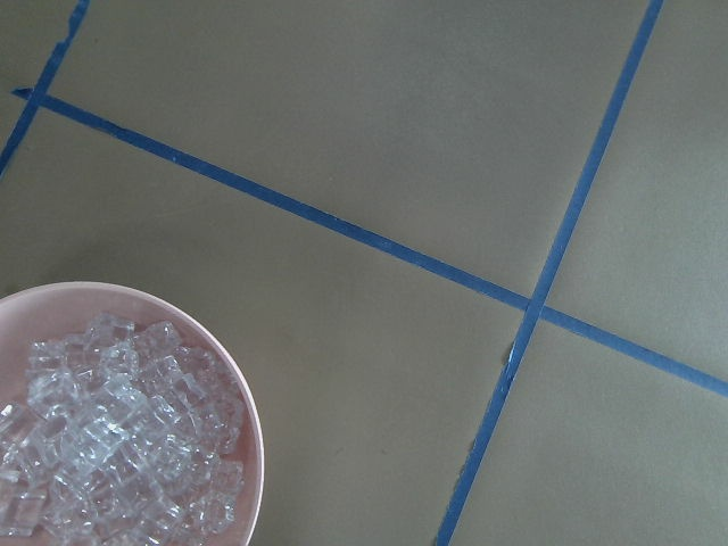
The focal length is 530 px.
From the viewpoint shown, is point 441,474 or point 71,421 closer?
point 71,421

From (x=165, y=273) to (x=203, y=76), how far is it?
151 millimetres

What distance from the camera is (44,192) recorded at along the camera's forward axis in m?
0.386

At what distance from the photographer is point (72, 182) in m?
0.387

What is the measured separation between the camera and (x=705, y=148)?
40.4cm

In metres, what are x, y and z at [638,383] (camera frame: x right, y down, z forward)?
(0.201, 0.083, 0.387)

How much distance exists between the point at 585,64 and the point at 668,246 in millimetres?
153

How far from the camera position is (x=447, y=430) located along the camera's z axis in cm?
38.0

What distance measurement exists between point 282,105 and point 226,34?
0.070 m

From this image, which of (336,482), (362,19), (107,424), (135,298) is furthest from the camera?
(362,19)

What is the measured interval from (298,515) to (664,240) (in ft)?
1.107

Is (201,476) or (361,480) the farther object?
(361,480)

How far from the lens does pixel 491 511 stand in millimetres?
377

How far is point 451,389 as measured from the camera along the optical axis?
383 millimetres

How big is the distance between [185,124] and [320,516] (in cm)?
30.3

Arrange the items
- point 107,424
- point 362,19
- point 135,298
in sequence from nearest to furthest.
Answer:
point 135,298
point 107,424
point 362,19

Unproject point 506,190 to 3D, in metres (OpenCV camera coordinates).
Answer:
(0.106, -0.061, 0.396)

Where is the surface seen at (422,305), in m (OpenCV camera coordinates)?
(0.042, 0.025, 0.387)

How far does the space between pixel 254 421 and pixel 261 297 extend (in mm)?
116

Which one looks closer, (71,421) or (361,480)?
(71,421)

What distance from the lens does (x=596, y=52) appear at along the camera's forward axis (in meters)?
0.407

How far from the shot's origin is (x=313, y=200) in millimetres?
391

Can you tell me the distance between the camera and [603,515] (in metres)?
0.379
